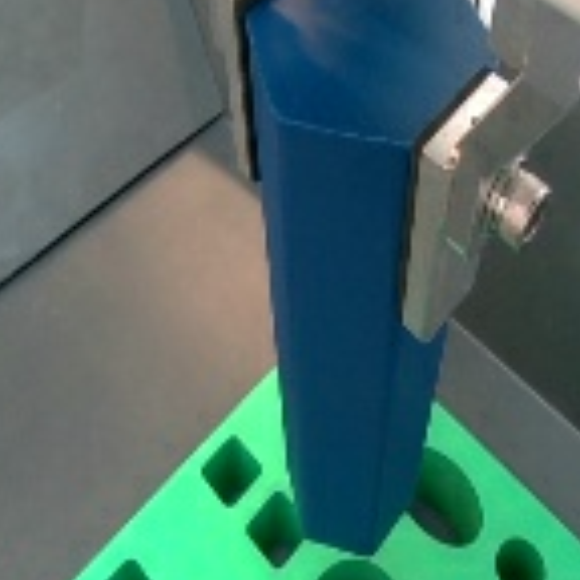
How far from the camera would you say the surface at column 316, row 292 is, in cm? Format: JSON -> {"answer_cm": 14.5}
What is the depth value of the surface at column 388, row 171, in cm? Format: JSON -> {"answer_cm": 11.9}
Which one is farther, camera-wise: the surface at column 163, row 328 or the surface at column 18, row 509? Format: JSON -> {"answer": "surface at column 163, row 328"}
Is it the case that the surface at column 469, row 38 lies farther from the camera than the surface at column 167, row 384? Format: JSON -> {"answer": false}
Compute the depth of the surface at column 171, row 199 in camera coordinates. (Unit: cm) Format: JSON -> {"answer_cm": 54.8}
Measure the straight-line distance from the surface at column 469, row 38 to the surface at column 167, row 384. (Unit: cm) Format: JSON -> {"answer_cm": 35.7}
